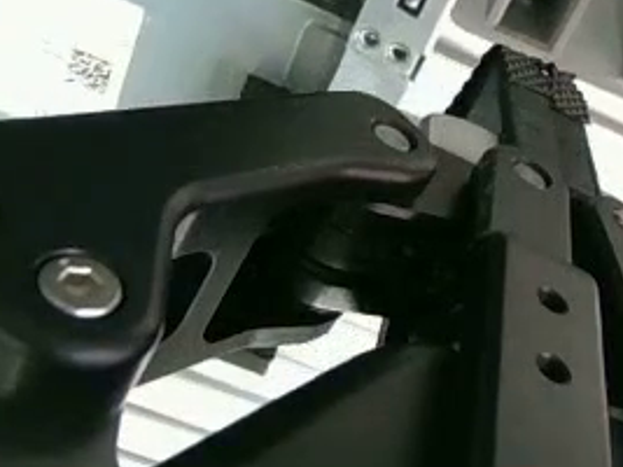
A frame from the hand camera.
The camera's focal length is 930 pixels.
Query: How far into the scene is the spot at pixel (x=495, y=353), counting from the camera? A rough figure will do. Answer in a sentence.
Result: The camera is 0.08 m from the spot at pixel (x=495, y=353).
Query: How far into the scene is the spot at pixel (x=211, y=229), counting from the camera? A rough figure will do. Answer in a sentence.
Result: The camera is 0.10 m from the spot at pixel (x=211, y=229).
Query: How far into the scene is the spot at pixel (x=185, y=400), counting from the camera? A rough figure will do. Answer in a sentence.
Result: The camera is 0.53 m from the spot at pixel (x=185, y=400).
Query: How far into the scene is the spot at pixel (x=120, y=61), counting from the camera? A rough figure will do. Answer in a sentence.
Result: The camera is 0.23 m from the spot at pixel (x=120, y=61).
